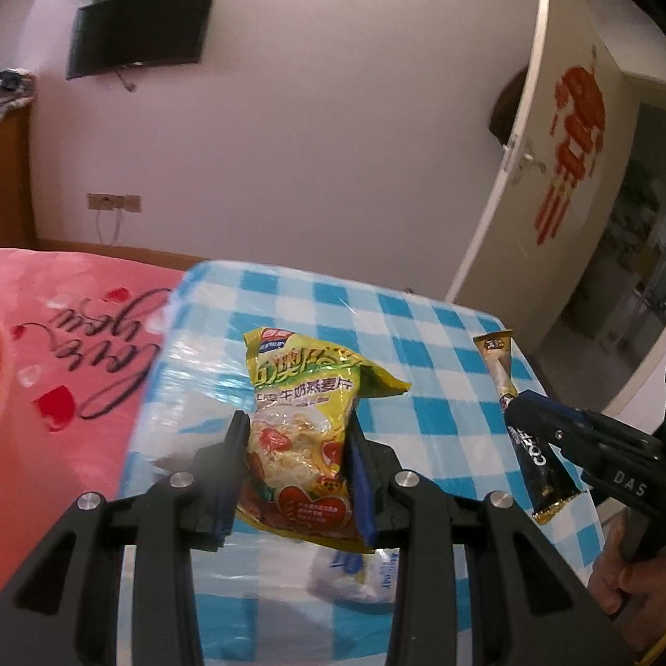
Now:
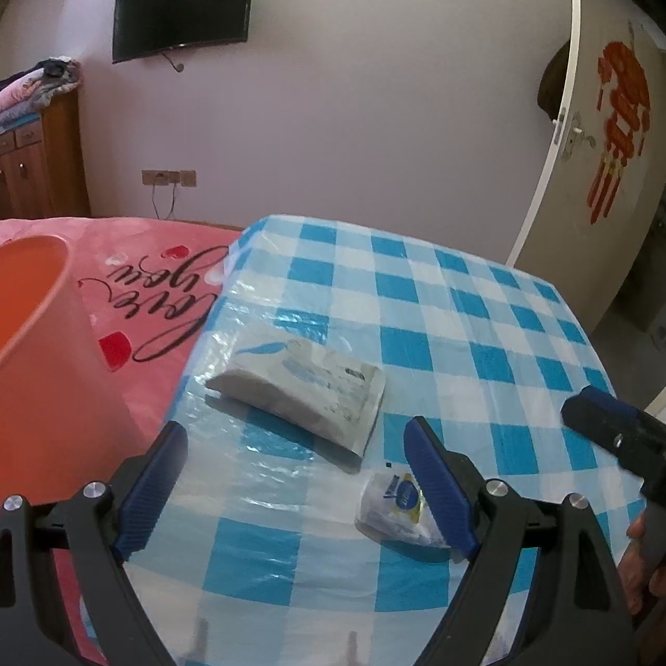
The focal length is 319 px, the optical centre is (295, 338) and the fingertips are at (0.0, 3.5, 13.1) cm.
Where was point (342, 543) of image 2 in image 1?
[296, 605]
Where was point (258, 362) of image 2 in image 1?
[201, 442]
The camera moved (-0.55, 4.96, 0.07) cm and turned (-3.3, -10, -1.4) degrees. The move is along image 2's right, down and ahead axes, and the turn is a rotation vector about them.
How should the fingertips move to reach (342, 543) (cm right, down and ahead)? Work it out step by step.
Same point in image 1: (296, 605)
Lens distortion: too large to triangulate
Depth by eye ≈ 18.4 cm
Right of the camera ≈ 3.2 cm
Down from the camera ≈ 14.0 cm
Offset = (right, down, depth) − fingertips = (3.2, 14.0, 18.4) − (0.0, 3.5, 13.1) = (3.2, 10.5, 5.3) cm
Between the fingers? no
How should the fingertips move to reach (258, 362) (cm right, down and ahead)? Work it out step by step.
Same point in image 1: (201, 442)
Lens distortion: too large to triangulate
Depth by eye ≈ 25.4 cm
Right of the camera = (x − centre x) × depth / focal length = (258 − 295) × 25.4 / 319 = -2.9 cm
Down from the camera = (y − centre y) × depth / focal length = (362 − 338) × 25.4 / 319 = 1.9 cm
Offset = (right, down, depth) − fingertips = (-2.9, 1.9, 25.4) − (0.0, 3.5, 13.1) = (-2.9, -1.6, 12.3) cm
Between the fingers? no
